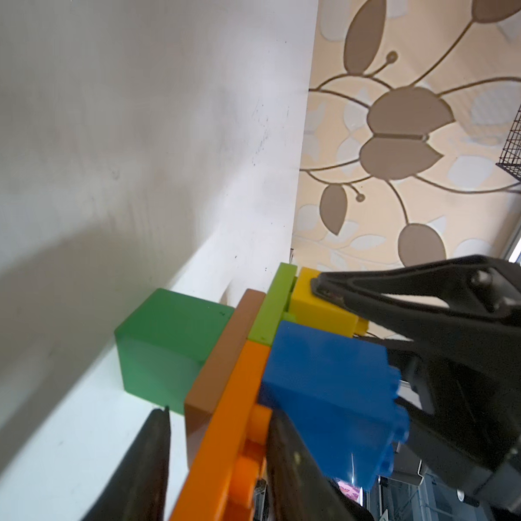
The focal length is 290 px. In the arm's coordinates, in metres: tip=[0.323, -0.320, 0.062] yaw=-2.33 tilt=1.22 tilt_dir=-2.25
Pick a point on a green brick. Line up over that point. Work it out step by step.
Green brick: pixel (168, 342)
Where the gripper would land: (103, 385)
Error right in the picture ≈ 0.012 m
Error up in the picture ≈ 0.015 m
Picture right, in the arm's axes = (cos(yaw), sin(yaw)) = (cos(-2.33), sin(-2.33)) = (-0.688, -0.725)
Picture up, in the arm's axes = (-sin(yaw), cos(yaw)) = (0.725, -0.688)
Move = error right × picture right + error up × picture up = 0.012 × (-0.688, -0.725) + 0.015 × (0.725, -0.688) = (0.003, -0.019) m
Goal = tip + move = (0.323, -0.320) + (0.003, -0.019) = (0.326, -0.339) m
Length of the move = √(0.003² + (-0.019)²) = 0.019 m
Lined up before moving (within 0.02 m)? 0.019 < 0.02, so yes
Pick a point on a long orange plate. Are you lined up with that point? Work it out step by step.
Long orange plate: pixel (227, 433)
Where the gripper would land: (103, 385)
Error right in the picture ≈ -0.013 m, ignoring height (the point only appears right of the landing spot because of the viewpoint)
Error up in the picture ≈ 0.014 m, ignoring height (the point only appears below the landing spot because of the viewpoint)
Picture right, in the arm's axes = (cos(yaw), sin(yaw)) = (cos(-2.33), sin(-2.33)) = (-0.688, -0.725)
Picture up, in the arm's axes = (-sin(yaw), cos(yaw)) = (0.725, -0.688)
Move = error right × picture right + error up × picture up = -0.013 × (-0.688, -0.725) + 0.014 × (0.725, -0.688) = (0.019, 0.000) m
Goal = tip + move = (0.323, -0.320) + (0.019, 0.000) = (0.342, -0.320) m
Length of the move = √(0.019² + 0.000²) = 0.019 m
Lined up (within 0.02 m)? 0.019 < 0.02, so yes
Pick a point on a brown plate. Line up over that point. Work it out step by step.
Brown plate: pixel (223, 360)
Where the gripper would land: (103, 385)
Error right in the picture ≈ 0.011 m
Error up in the picture ≈ 0.015 m
Picture right, in the arm's axes = (cos(yaw), sin(yaw)) = (cos(-2.33), sin(-2.33)) = (-0.688, -0.725)
Picture up, in the arm's axes = (-sin(yaw), cos(yaw)) = (0.725, -0.688)
Move = error right × picture right + error up × picture up = 0.011 × (-0.688, -0.725) + 0.015 × (0.725, -0.688) = (0.003, -0.018) m
Goal = tip + move = (0.323, -0.320) + (0.003, -0.018) = (0.326, -0.338) m
Length of the move = √(0.003² + (-0.018)²) = 0.018 m
Lined up before moving (within 0.02 m)? 0.018 < 0.02, so yes
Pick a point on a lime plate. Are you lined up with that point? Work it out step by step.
Lime plate: pixel (276, 301)
Where the gripper would land: (103, 385)
Error right in the picture ≈ 0.050 m
Error up in the picture ≈ 0.017 m
Picture right, in the arm's axes = (cos(yaw), sin(yaw)) = (cos(-2.33), sin(-2.33)) = (-0.688, -0.725)
Picture up, in the arm's axes = (-sin(yaw), cos(yaw)) = (0.725, -0.688)
Move = error right × picture right + error up × picture up = 0.050 × (-0.688, -0.725) + 0.017 × (0.725, -0.688) = (-0.022, -0.048) m
Goal = tip + move = (0.323, -0.320) + (-0.022, -0.048) = (0.301, -0.368) m
Length of the move = √((-0.022)² + (-0.048)²) = 0.053 m
Lined up (within 0.02 m)? 0.053 ≥ 0.02, so no
